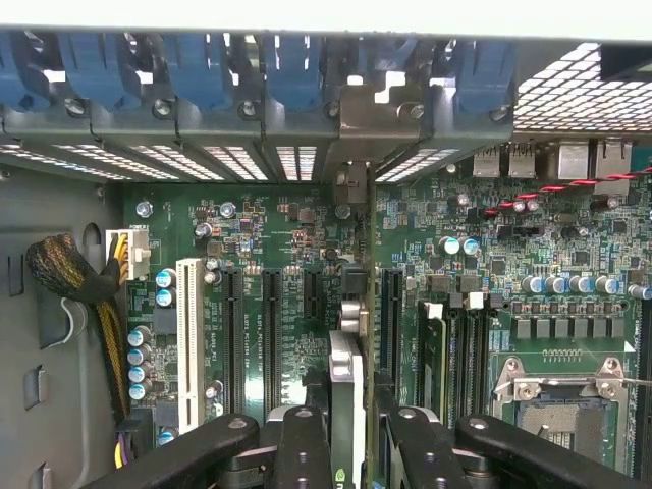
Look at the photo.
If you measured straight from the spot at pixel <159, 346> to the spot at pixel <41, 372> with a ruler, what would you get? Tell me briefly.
About 0.060 m, straight-line.
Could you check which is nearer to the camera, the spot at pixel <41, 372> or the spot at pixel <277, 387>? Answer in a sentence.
It's the spot at pixel <41, 372>.
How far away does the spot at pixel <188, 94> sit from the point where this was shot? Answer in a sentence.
The spot at pixel <188, 94> sits about 0.087 m away.
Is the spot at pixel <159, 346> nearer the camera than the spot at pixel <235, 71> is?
No
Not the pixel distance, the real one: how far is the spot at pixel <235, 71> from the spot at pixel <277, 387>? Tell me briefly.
About 0.163 m, straight-line.
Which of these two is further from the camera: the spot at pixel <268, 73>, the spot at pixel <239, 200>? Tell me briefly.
Looks like the spot at pixel <239, 200>.
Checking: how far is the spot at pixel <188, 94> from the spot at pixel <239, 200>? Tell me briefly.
Roughly 0.120 m.
